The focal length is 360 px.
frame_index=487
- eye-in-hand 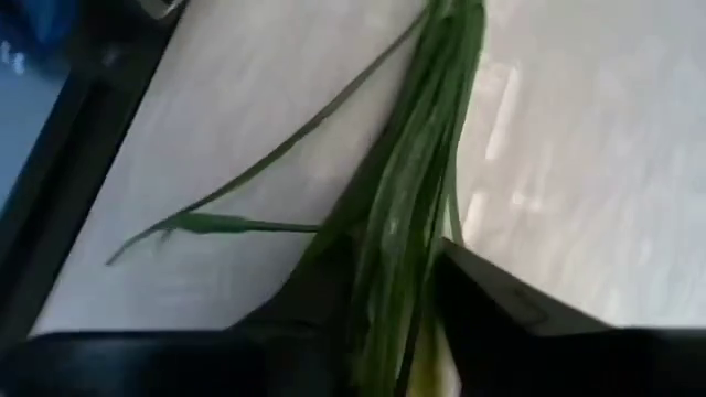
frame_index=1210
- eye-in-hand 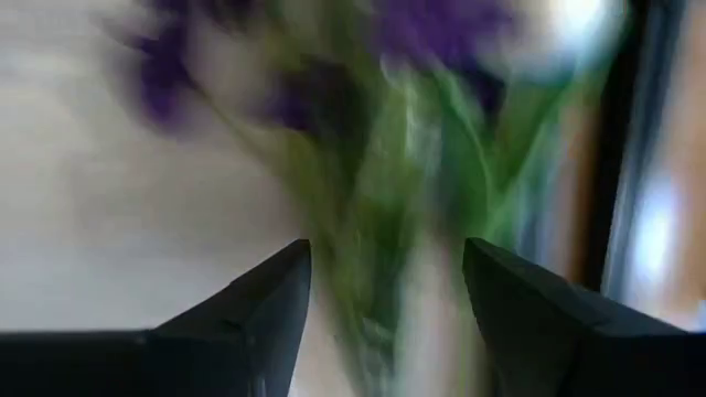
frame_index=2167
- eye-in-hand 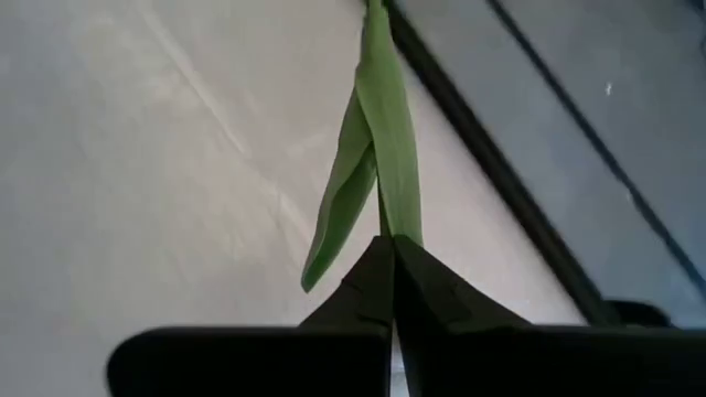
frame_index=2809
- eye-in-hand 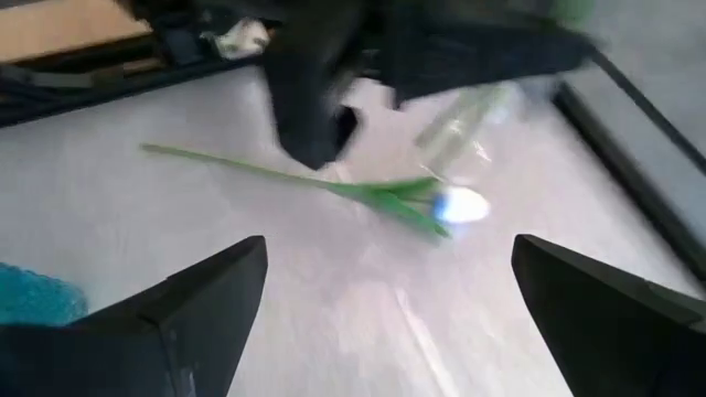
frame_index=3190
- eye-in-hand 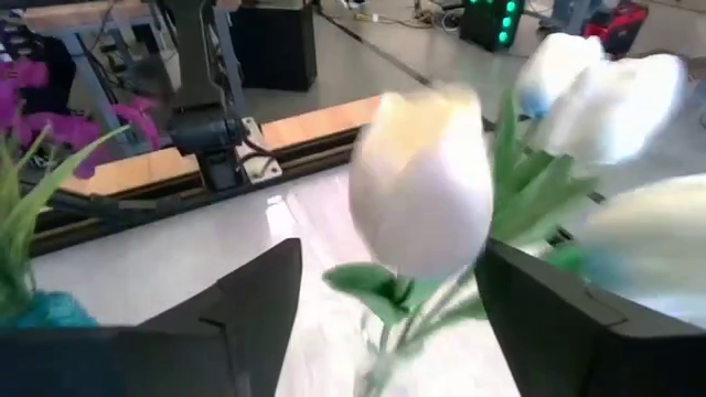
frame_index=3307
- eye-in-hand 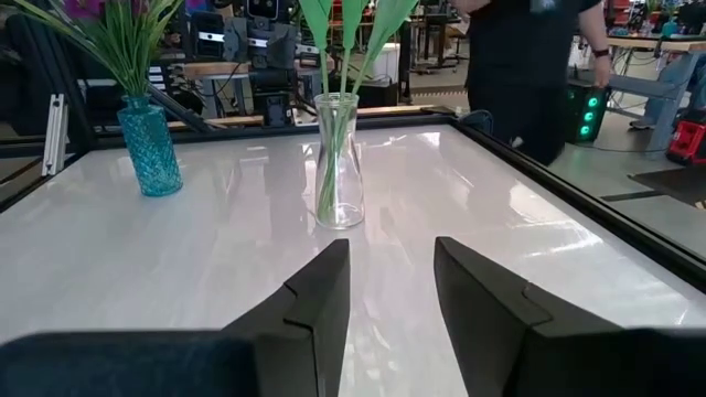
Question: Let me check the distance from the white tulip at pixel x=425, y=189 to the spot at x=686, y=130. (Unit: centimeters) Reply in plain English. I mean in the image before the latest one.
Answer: Best guess: 293.7 centimeters.

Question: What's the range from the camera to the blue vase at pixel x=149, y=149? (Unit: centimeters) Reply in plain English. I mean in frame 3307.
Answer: Approximately 46.4 centimeters.

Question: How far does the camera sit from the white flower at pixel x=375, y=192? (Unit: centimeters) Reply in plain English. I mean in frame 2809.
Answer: Approximately 35.3 centimeters.

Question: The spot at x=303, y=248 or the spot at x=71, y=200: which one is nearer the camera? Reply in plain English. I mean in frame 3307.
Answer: Should be the spot at x=303, y=248.

